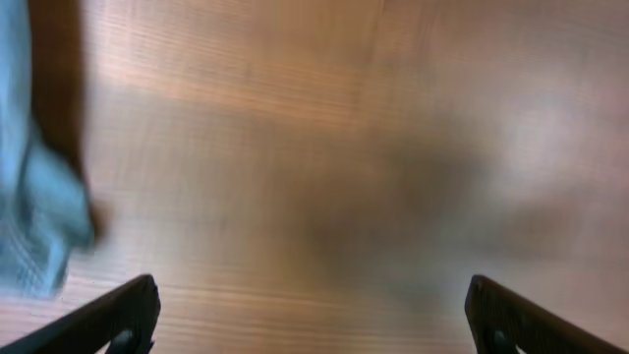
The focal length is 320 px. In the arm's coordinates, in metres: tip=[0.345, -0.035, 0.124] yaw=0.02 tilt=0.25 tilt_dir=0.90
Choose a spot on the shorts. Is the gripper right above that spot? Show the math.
Shorts: at (29, 226)
Going straight down, the gripper lands at: (282, 176)
Offset right in the picture ≈ -0.146 m
Offset up in the picture ≈ -0.017 m
Picture right, in the arm's axes = (cos(yaw), sin(yaw)) = (cos(0.02), sin(0.02)) = (1.000, 0.020)
Picture up, in the arm's axes = (-sin(yaw), cos(yaw)) = (-0.020, 1.000)
Move = offset right · picture right + offset up · picture up = -0.146 · (1.000, 0.020) + (-0.017) · (-0.020, 1.000) = (-0.146, -0.020) m
Goal = tip + move = (0.345, -0.035) + (-0.146, -0.020) = (0.199, -0.055) m
Distance to move = √((-0.146)² + (-0.020)²) = 0.147 m
Lined up (within 0.02 m)? 0.147 ≥ 0.02, so no
